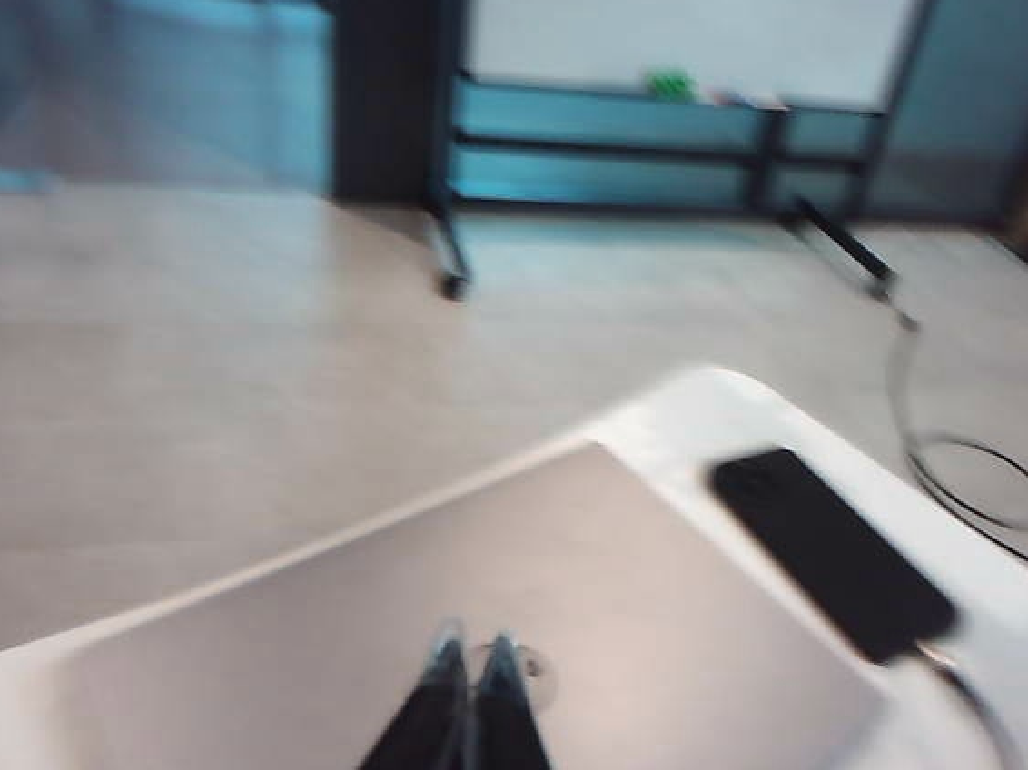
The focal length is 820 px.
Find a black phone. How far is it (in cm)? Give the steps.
Location: (859, 582)
Opposite edges: (737, 459), (918, 640)
Apparent size = √((918 - 737)² + (640 - 459)²) = 256 px
True size ≈ 15.8 cm
Depth = focal length × true size / apparent size = 820 × 15.8 / 256 = 50.6 cm
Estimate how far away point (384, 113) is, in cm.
222.9
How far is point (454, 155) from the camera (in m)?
2.143
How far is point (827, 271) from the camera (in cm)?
250.0
